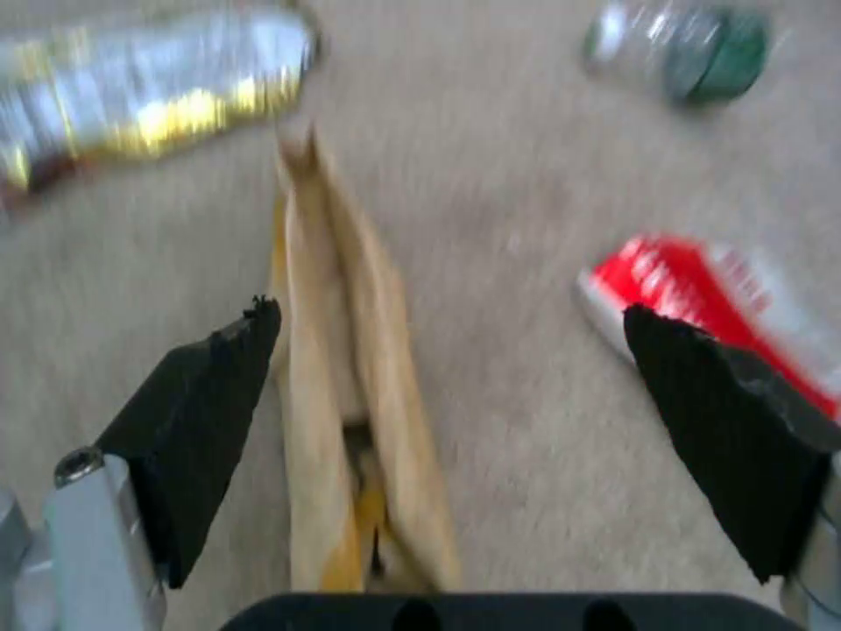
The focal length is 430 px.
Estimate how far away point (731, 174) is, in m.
0.398
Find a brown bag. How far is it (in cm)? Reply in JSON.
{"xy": [372, 528], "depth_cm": 16.8}
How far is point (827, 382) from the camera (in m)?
0.246
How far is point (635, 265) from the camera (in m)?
0.284
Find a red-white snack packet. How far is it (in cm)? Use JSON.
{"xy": [717, 287], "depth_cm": 27.0}
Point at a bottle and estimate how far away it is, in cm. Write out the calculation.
Location: (696, 53)
Endpoints: (586, 36), (764, 64)
Span in the image = sqrt((764 - 586)**2 + (64 - 36)**2) = 180 px
Actual span ~ 16.4 cm
Distance from the camera = focal length * actual span / span in the image = 430 * 16.4 / 180 = 39.2 cm
